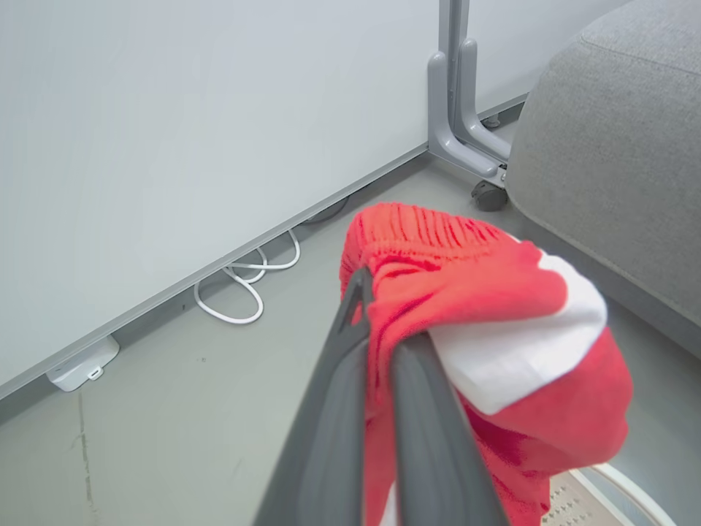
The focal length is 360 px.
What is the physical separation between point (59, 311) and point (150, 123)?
0.28 metres

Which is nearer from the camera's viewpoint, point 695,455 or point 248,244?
point 695,455

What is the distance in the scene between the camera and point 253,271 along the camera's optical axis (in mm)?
664

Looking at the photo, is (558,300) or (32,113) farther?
(32,113)

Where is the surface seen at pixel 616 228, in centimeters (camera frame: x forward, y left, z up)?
(36.7, -29.8, 3.9)

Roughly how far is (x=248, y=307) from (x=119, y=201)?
9.73 inches

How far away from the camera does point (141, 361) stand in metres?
0.59

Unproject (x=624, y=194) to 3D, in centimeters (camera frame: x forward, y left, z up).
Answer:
(34.1, -28.7, 7.1)

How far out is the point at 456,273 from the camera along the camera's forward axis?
88 millimetres

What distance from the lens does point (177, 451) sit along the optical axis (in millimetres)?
486

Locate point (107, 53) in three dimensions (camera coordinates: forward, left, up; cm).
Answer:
(36.5, 24.4, 21.1)

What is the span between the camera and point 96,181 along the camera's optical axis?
428mm

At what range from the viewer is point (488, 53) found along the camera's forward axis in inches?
25.95

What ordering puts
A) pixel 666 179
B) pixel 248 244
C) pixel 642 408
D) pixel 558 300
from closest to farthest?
pixel 558 300 → pixel 666 179 → pixel 642 408 → pixel 248 244

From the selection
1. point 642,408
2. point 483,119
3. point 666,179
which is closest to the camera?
point 666,179

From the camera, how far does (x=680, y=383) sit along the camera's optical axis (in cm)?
40.6

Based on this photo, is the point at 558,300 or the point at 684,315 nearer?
the point at 558,300

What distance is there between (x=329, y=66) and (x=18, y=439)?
2.290ft

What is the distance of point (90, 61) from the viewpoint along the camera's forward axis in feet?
1.19

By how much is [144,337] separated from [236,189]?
298mm

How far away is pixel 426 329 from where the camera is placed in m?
0.09

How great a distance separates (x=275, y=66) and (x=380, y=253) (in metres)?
0.45

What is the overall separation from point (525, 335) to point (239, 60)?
0.47m
